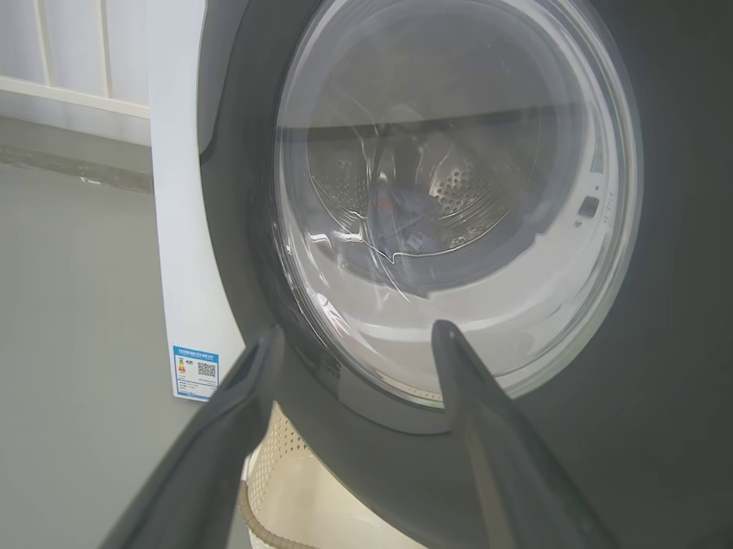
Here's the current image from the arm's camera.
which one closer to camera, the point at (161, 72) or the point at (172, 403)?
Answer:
the point at (161, 72)
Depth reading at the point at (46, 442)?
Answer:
approx. 49.5 cm
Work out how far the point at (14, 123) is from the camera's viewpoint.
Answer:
approx. 106.0 cm
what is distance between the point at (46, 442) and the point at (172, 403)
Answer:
approx. 16.2 cm
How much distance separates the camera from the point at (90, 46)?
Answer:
approx. 90.8 cm
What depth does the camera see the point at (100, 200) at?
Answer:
approx. 105.6 cm
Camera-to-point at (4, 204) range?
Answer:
approx. 91.9 cm
